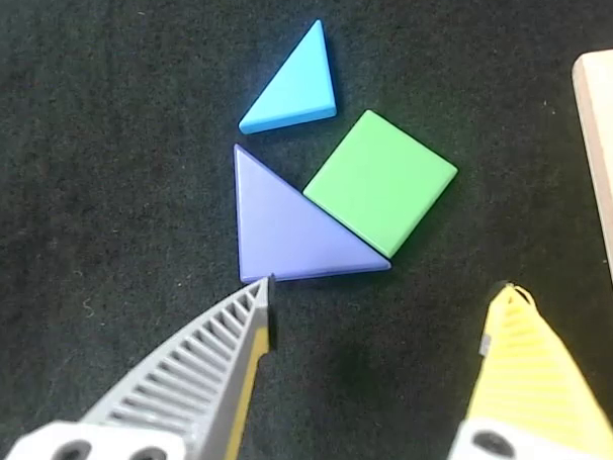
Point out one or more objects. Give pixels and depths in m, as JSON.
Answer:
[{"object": "light blue triangle", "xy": [292, 84], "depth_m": 0.154}, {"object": "purple triangle", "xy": [282, 228], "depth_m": 0.142}, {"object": "green square", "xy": [380, 182], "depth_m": 0.141}]

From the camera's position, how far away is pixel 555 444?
7.2 cm

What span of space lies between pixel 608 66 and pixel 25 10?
0.220 m

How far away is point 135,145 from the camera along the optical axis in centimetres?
16.8

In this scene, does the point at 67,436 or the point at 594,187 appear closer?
the point at 67,436

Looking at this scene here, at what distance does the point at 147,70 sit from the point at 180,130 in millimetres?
30

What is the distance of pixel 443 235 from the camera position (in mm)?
145

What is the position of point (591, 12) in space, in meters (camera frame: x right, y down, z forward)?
(0.094, -0.072, 0.153)

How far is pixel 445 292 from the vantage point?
0.141 metres

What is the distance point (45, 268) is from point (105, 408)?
101mm

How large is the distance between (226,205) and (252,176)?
0.017 metres

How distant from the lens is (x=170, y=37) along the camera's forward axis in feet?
0.578

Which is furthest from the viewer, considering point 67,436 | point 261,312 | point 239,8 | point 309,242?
point 239,8

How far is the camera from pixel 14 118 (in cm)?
17.9

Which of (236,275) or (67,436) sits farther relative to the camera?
(236,275)

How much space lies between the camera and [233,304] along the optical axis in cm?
11.2

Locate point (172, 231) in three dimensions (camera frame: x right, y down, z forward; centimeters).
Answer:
(-4.7, 0.0, 15.9)

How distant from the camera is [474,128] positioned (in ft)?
0.494
